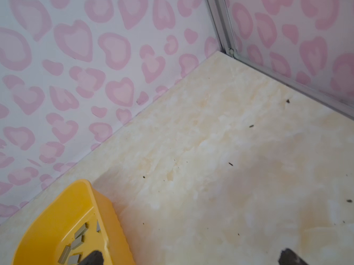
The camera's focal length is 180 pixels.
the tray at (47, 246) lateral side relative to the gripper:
left
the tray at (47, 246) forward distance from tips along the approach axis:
16.1cm
